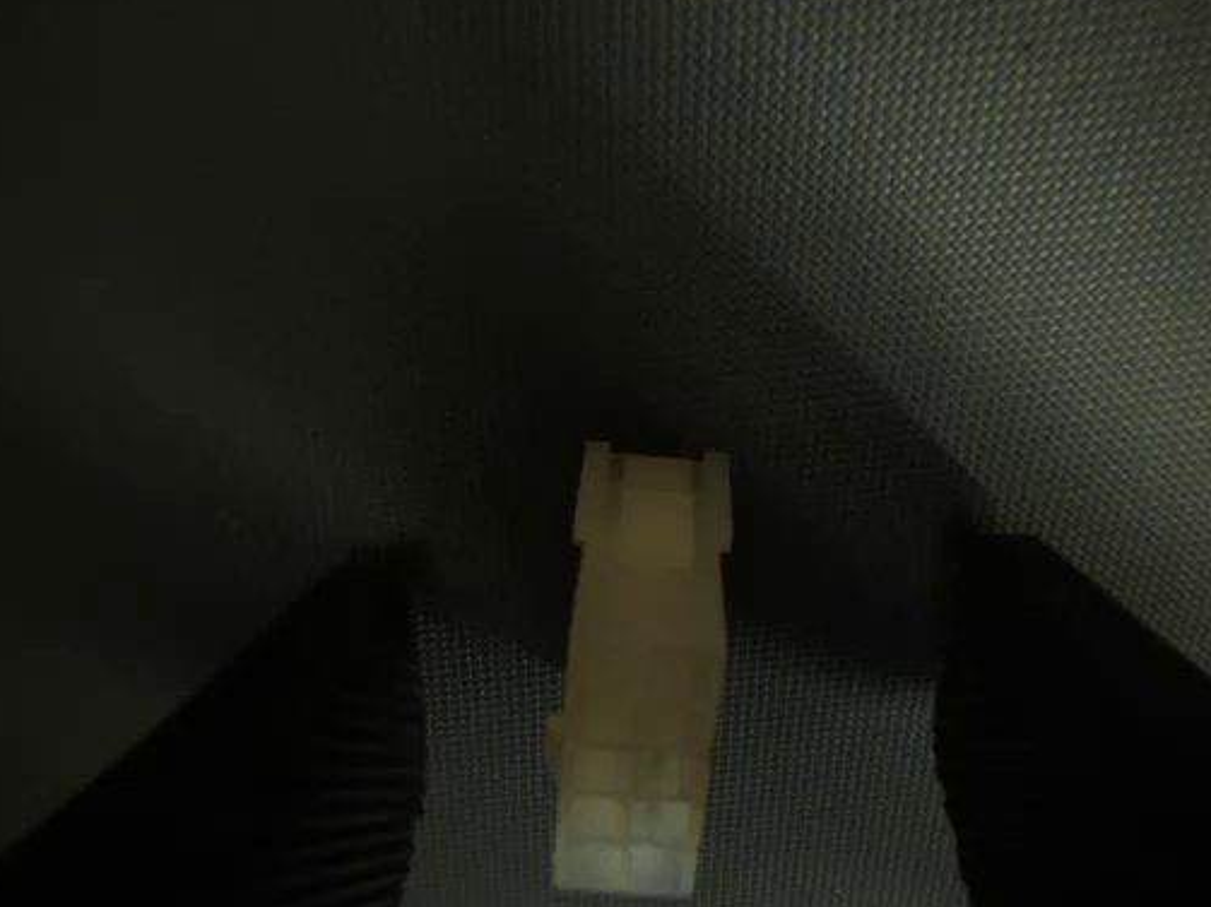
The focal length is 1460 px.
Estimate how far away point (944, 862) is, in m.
0.147
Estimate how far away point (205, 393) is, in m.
0.123
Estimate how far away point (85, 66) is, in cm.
11.1
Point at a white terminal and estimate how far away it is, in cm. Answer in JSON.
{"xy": [641, 670], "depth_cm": 10.7}
